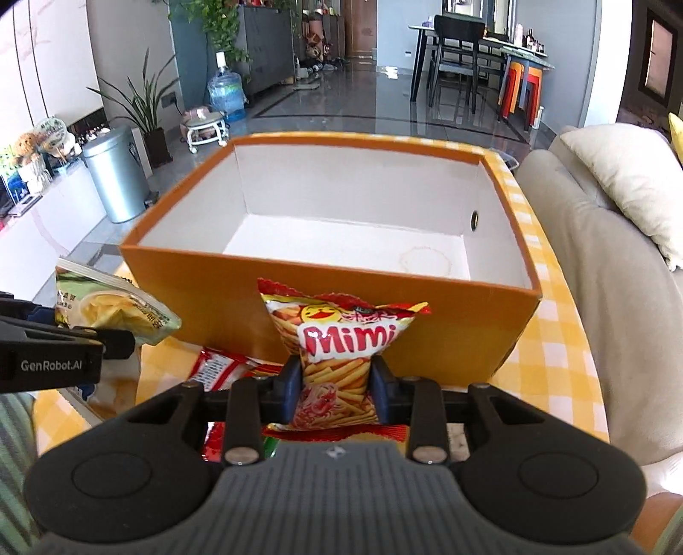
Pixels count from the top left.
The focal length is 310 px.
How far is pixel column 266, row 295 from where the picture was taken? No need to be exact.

It's 14 cm away.

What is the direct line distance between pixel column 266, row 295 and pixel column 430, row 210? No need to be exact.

Looks like 28 cm.

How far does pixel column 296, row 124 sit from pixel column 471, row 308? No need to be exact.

It comes to 215 cm.

